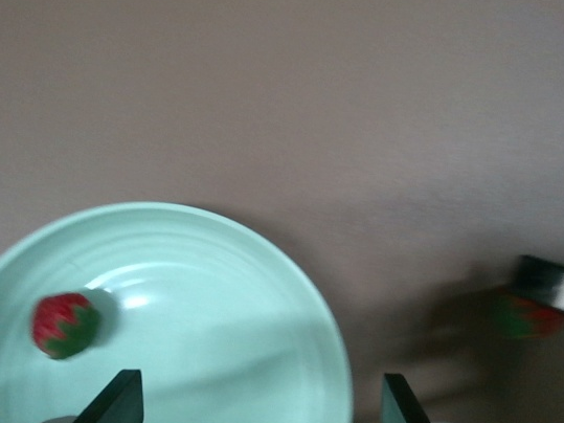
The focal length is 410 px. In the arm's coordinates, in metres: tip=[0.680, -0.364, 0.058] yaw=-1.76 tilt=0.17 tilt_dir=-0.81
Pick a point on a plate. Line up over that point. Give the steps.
Plate: pixel (229, 332)
Spot straight below the gripper: (259, 361)
Error right in the image ≈ -0.015 m
Error up in the image ≈ 0.016 m
Image right, in the arm's axes = (cos(yaw), sin(yaw)) = (cos(-1.76), sin(-1.76)) = (-0.188, -0.982)
Image up, in the arm's axes = (-sin(yaw), cos(yaw)) = (0.982, -0.188)
Move = error right × image right + error up × image up = -0.015 × (-0.188, -0.982) + 0.016 × (0.982, -0.188) = (0.019, 0.012) m
Goal = tip + move = (0.680, -0.364) + (0.019, 0.012) = (0.699, -0.352) m
Distance to move = √(0.019² + 0.012²) = 0.022 m
Already lined up (within 0.02 m)? 0.022 ≥ 0.02, so no
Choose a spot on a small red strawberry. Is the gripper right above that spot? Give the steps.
Small red strawberry: pixel (65, 321)
Spot straight below the gripper: (259, 361)
Error right in the image ≈ -0.090 m
Error up in the image ≈ 0.029 m
Image right, in the arm's axes = (cos(yaw), sin(yaw)) = (cos(-1.76), sin(-1.76)) = (-0.188, -0.982)
Image up, in the arm's axes = (-sin(yaw), cos(yaw)) = (0.982, -0.188)
Move = error right × image right + error up × image up = -0.090 × (-0.188, -0.982) + 0.029 × (0.982, -0.188) = (0.045, 0.083) m
Goal = tip + move = (0.680, -0.364) + (0.045, 0.083) = (0.725, -0.281) m
Distance to move = √(0.045² + 0.083²) = 0.094 m
Lined up (within 0.02 m)? 0.094 ≥ 0.02, so no
